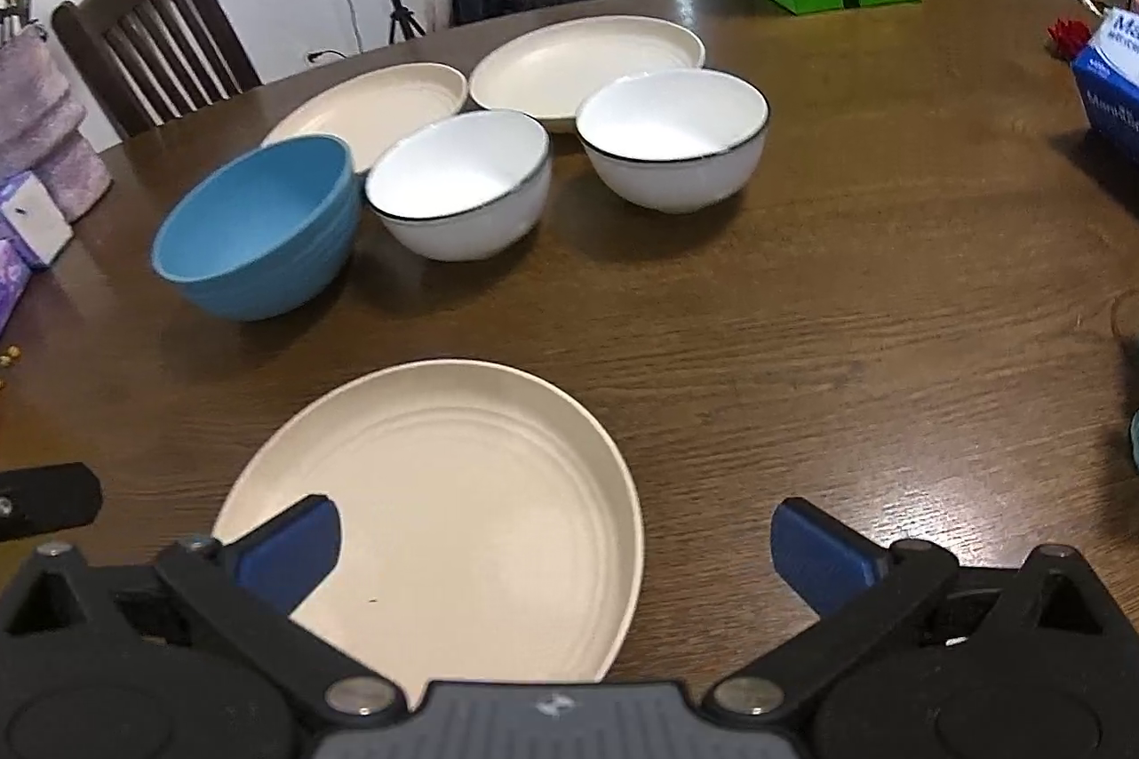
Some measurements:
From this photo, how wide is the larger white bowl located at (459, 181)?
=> 4.4 in.
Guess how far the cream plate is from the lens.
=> 11.7 in.
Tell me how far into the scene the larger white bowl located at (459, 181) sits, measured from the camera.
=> 17.1 in.
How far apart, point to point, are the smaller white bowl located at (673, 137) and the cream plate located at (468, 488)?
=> 10.6 in.
